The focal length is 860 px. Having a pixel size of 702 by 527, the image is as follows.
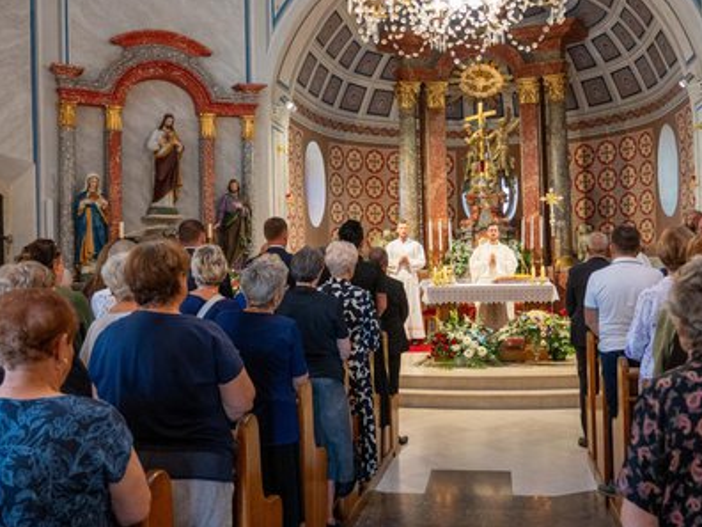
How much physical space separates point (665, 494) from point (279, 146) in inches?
424

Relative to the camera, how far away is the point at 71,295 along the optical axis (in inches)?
173

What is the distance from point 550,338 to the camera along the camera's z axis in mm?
9531

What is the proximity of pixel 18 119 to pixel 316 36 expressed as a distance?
15.6 feet

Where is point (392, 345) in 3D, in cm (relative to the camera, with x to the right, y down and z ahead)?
(31, 61, 644)

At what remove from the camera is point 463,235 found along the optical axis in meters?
14.2

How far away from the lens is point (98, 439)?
198 cm

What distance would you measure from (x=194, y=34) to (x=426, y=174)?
5.13 m

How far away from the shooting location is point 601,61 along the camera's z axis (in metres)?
14.7

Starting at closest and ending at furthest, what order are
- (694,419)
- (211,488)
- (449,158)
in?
(694,419), (211,488), (449,158)

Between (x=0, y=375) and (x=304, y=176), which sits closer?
(x=0, y=375)

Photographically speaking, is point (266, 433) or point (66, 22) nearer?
point (266, 433)

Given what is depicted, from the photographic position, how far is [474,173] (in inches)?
555

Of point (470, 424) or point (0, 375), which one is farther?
point (470, 424)

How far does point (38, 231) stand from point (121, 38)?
2.64 metres

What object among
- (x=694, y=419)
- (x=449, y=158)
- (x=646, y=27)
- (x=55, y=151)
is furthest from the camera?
(x=449, y=158)

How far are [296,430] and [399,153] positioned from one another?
483 inches

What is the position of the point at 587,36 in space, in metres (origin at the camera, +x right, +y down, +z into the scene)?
(4.07, -3.90, 14.47)

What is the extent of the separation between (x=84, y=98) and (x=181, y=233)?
17.5 feet

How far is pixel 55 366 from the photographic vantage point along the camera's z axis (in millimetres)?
2078

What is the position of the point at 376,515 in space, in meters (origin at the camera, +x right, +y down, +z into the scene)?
(0.16, 1.49, 5.15)

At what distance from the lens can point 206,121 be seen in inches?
455

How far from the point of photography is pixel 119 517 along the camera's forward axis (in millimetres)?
2101
